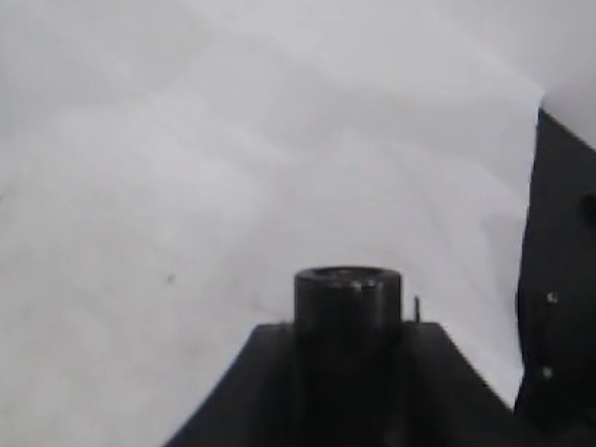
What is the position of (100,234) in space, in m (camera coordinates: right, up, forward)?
(-0.097, -0.005, 0.362)

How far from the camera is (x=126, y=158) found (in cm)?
39.3

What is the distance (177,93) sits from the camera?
1.430 ft

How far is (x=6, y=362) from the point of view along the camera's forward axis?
30.9 centimetres

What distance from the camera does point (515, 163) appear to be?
57.9 centimetres

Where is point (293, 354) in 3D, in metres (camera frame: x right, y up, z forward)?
(-0.001, -0.020, 0.109)

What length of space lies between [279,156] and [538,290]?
207 mm

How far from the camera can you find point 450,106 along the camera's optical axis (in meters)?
0.575

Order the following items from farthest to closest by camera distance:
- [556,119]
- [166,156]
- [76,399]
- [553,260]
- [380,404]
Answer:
1. [556,119]
2. [553,260]
3. [166,156]
4. [76,399]
5. [380,404]

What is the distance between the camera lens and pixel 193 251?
38.2 cm

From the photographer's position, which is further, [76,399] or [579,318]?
[579,318]

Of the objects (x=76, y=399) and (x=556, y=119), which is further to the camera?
(x=556, y=119)

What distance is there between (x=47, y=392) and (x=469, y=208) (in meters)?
0.317

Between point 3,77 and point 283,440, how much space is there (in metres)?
0.337

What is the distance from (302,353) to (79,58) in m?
0.348

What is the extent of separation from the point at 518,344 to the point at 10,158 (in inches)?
12.55

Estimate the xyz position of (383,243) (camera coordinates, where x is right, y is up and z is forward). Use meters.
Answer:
(0.054, -0.012, 0.454)

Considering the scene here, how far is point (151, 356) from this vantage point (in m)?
0.340

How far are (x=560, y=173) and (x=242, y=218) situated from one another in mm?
324

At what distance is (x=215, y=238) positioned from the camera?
1.290ft

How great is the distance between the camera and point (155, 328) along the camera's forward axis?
1.143 ft

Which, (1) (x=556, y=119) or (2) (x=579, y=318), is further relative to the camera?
(1) (x=556, y=119)

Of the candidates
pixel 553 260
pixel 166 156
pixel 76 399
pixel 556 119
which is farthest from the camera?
pixel 556 119
